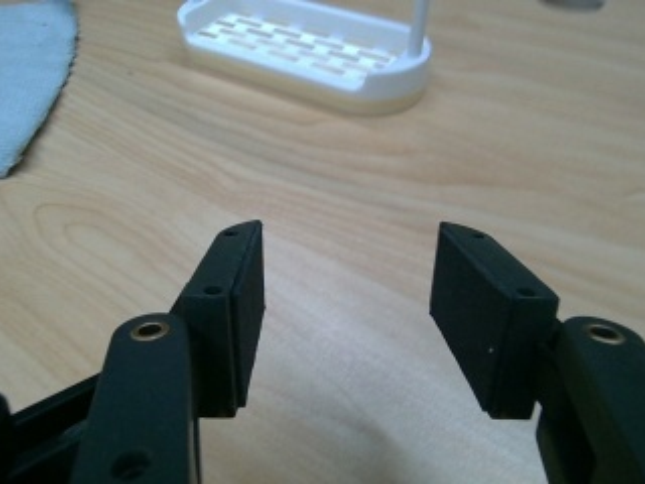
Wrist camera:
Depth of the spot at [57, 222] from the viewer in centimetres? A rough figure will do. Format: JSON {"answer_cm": 19}
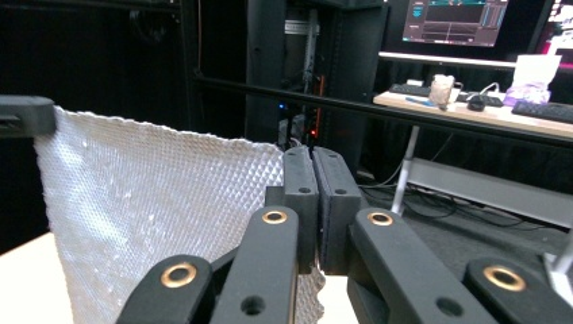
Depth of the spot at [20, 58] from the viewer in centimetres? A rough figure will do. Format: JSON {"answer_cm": 96}
